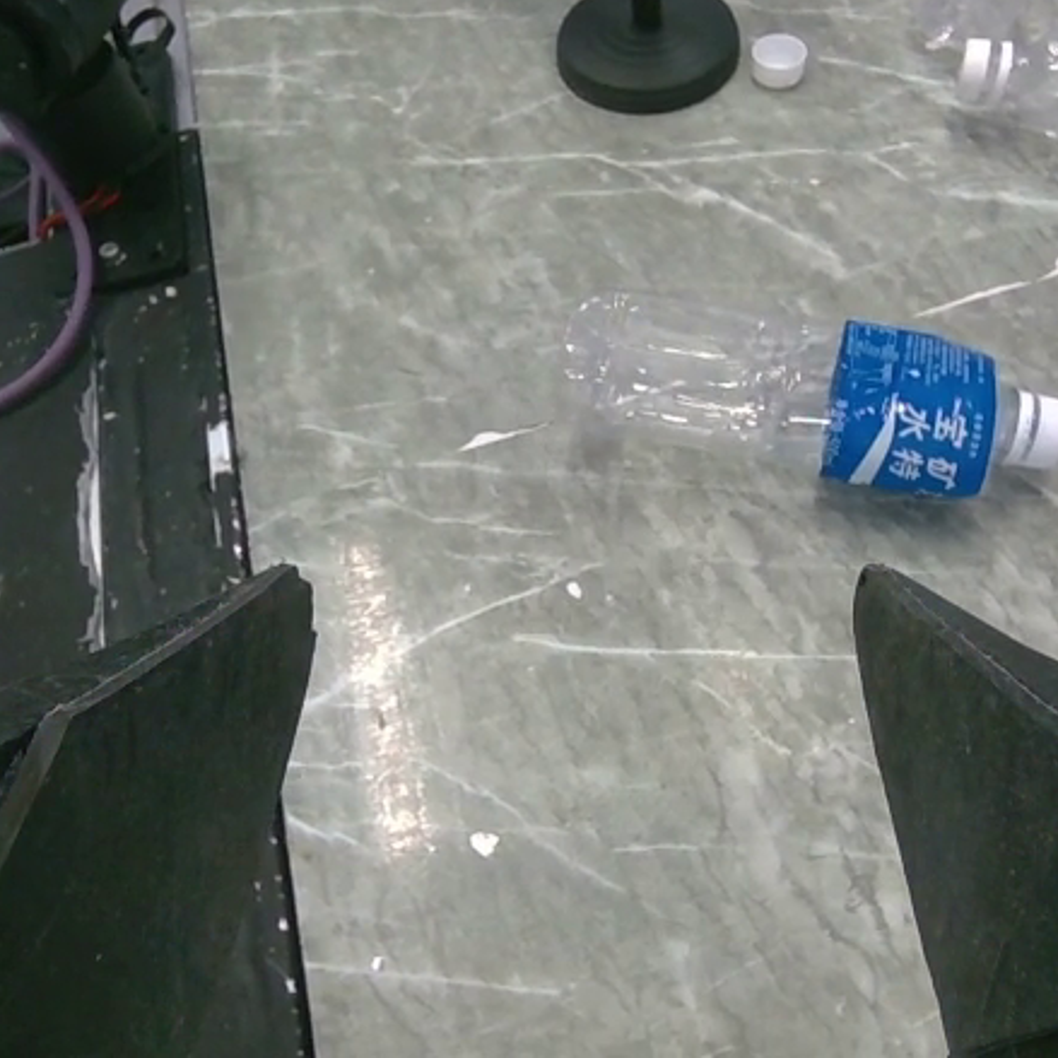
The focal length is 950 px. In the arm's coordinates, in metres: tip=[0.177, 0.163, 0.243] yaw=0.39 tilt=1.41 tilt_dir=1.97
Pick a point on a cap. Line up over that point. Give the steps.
Cap: pixel (1042, 432)
Where the gripper would land: (640, 846)
Gap right in the image ≈ 0.165 m
Gap up in the image ≈ 0.151 m
Image right, in the arm's axes = (cos(yaw), sin(yaw)) = (cos(0.39), sin(0.39)) = (0.925, 0.380)
Image up, in the arm's axes = (-sin(yaw), cos(yaw)) = (-0.380, 0.925)
Move = gap right · image right + gap up · image up = 0.165 · (0.925, 0.380) + 0.151 · (-0.380, 0.925) = (0.095, 0.202) m
Goal = tip + move = (0.177, 0.163) + (0.095, 0.202) = (0.272, 0.365) m
Distance to move = √(0.095² + 0.202²) = 0.223 m
Lined up before the move (within 0.02 m)? 0.223 ≥ 0.02, so no
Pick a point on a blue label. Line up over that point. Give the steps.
Blue label: pixel (914, 396)
Where the gripper would land: (640, 846)
Gap right in the image ≈ 0.112 m
Gap up in the image ≈ 0.159 m
Image right, in the arm's axes = (cos(yaw), sin(yaw)) = (cos(0.39), sin(0.39)) = (0.925, 0.380)
Image up, in the arm's axes = (-sin(yaw), cos(yaw)) = (-0.380, 0.925)
Move = gap right · image right + gap up · image up = 0.112 · (0.925, 0.380) + 0.159 · (-0.380, 0.925) = (0.043, 0.190) m
Goal = tip + move = (0.177, 0.163) + (0.043, 0.190) = (0.220, 0.353) m
Distance to move = √(0.043² + 0.190²) = 0.195 m
Lined up before the move (within 0.02 m)? 0.195 ≥ 0.02, so no
